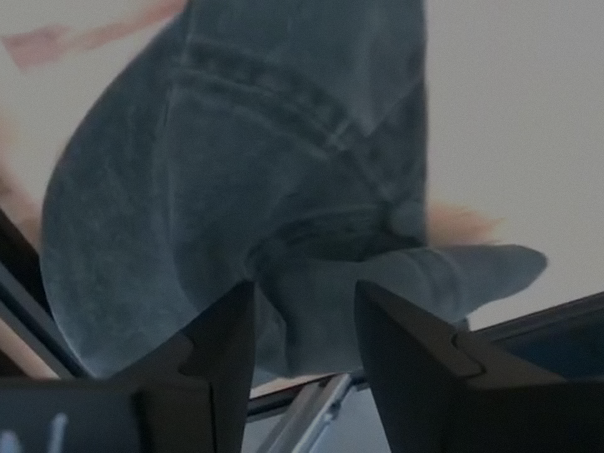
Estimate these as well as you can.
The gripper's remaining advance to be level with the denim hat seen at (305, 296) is 1.2 inches.
